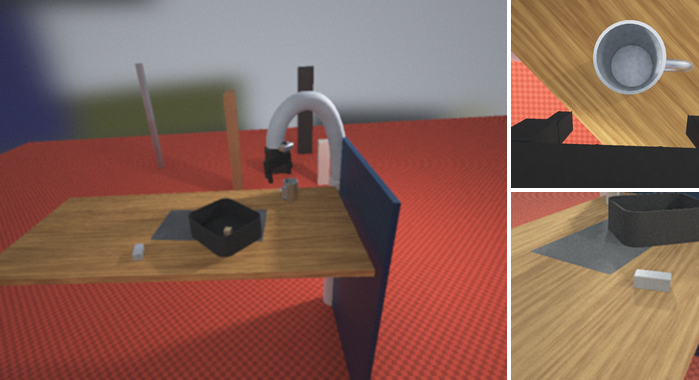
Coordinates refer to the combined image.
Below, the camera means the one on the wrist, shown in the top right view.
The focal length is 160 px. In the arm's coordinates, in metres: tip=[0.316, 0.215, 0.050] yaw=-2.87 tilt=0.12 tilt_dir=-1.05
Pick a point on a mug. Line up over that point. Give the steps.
Mug: at (633, 57)
Going straight down, the gripper lands at: (631, 106)
Error right in the picture: about 0.000 m
Error up in the picture: about 0.072 m
Picture right, in the arm's axes = (cos(yaw), sin(yaw)) = (cos(-2.87), sin(-2.87)) = (-0.963, -0.268)
Picture up, in the arm's axes = (-sin(yaw), cos(yaw)) = (0.268, -0.963)
Move = error right * picture right + error up * picture up = 0.000 * (-0.963, -0.268) + 0.072 * (0.268, -0.963) = (0.019, -0.069) m
Target = tip + move = (0.316, 0.215) + (0.019, -0.069) = (0.335, 0.146) m
Distance to move = sqrt(0.019^2 + (-0.069)^2) = 0.072 m
Lined up to begin with (within 0.02 m)? 0.072 >= 0.02, so no
